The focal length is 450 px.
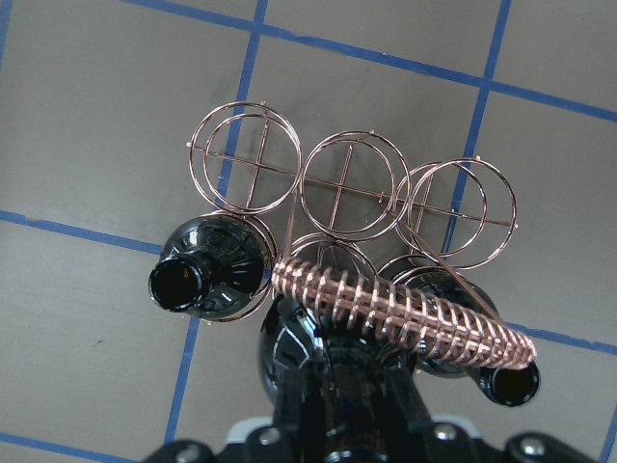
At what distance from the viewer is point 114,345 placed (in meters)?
0.469

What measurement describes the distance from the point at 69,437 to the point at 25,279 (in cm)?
17.8

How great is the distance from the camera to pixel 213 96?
444 millimetres

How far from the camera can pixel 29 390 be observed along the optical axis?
472 mm

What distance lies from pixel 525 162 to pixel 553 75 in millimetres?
90

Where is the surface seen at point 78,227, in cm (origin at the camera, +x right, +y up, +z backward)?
(-24.1, 0.1, -45.5)

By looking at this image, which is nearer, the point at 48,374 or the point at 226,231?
the point at 226,231

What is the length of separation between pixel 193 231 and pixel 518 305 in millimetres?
358

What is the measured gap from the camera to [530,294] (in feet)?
1.551

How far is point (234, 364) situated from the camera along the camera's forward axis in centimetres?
47.4

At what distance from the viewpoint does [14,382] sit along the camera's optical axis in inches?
18.55

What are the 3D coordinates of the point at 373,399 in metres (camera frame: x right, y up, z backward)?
(0.018, -0.051, -0.133)

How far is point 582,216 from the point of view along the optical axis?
465mm

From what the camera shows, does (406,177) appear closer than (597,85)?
Yes

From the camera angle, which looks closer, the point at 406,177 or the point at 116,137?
the point at 406,177

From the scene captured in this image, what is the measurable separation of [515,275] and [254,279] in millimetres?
306

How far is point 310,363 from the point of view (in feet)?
0.518
